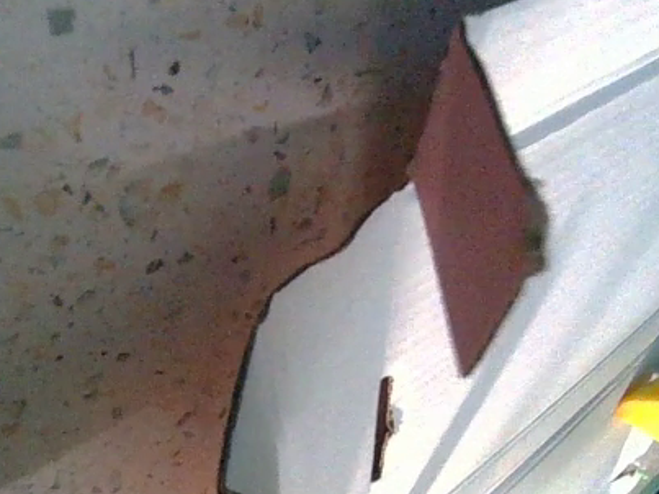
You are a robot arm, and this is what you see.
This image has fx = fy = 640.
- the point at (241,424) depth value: 10.0 cm.
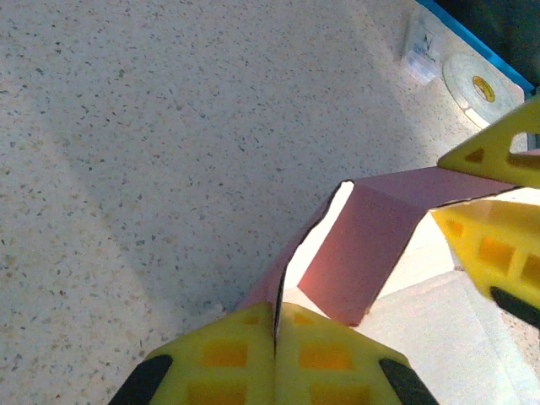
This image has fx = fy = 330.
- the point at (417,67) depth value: 37.2 cm.
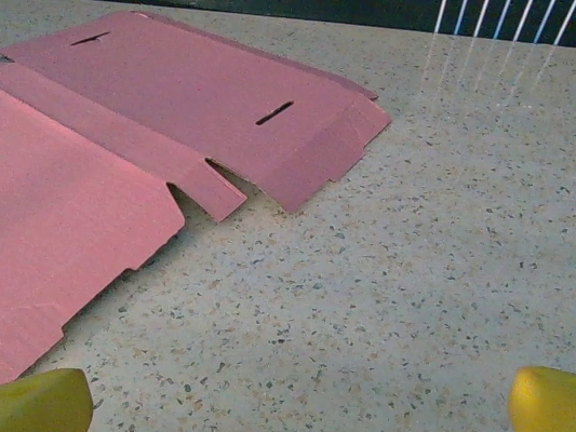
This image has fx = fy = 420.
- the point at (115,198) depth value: 22.1 cm.
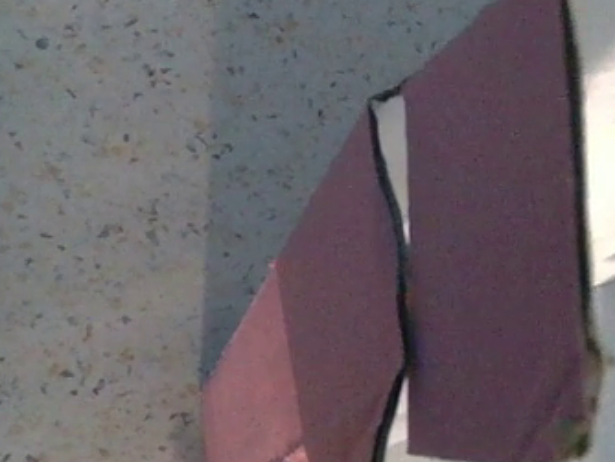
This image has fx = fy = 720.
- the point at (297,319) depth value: 10.5 cm.
